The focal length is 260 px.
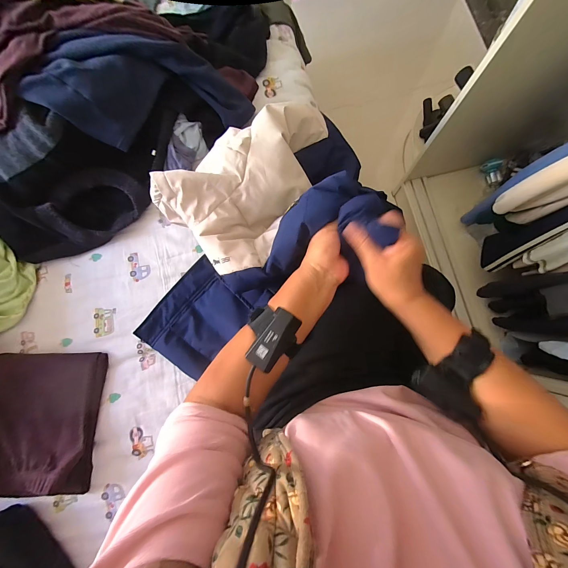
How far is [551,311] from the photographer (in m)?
0.622

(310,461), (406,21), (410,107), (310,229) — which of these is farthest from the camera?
(410,107)

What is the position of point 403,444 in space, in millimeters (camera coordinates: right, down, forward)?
(101, 136, 217)

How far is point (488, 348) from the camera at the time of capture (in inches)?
11.26

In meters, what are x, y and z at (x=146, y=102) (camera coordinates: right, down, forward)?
(-0.272, -0.358, 0.504)

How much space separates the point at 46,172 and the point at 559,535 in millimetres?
830

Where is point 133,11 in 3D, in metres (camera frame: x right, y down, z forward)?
(-0.288, -0.521, 0.489)

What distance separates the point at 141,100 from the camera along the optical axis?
1.639ft

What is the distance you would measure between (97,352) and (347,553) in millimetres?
549

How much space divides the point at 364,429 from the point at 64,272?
2.174 ft

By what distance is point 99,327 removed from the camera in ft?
1.739

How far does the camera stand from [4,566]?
0.410 m

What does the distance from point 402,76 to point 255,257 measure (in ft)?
7.890

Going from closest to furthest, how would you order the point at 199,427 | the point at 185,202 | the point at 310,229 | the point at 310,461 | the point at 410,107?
the point at 310,461 → the point at 199,427 → the point at 310,229 → the point at 185,202 → the point at 410,107

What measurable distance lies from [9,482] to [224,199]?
2.077 ft

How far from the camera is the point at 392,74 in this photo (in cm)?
200.0

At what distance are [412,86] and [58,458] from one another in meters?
2.793

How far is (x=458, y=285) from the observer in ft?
2.855

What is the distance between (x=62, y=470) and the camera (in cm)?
44.5

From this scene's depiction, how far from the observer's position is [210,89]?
0.522 m

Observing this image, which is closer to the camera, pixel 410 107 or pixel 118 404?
pixel 118 404
